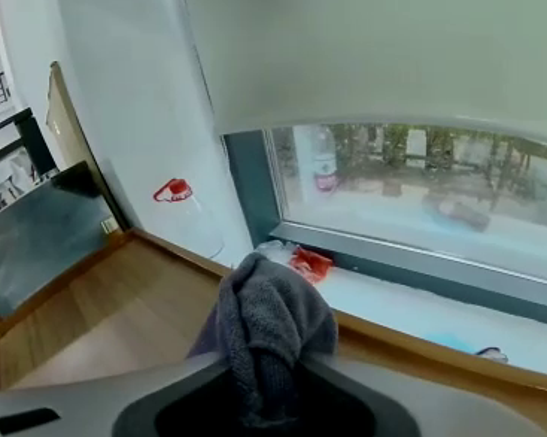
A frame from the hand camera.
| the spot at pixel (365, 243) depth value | 22 inches |
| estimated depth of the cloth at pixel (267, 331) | 4 inches |
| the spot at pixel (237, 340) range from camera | 3 inches |
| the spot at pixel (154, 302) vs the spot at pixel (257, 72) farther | the spot at pixel (257, 72) |
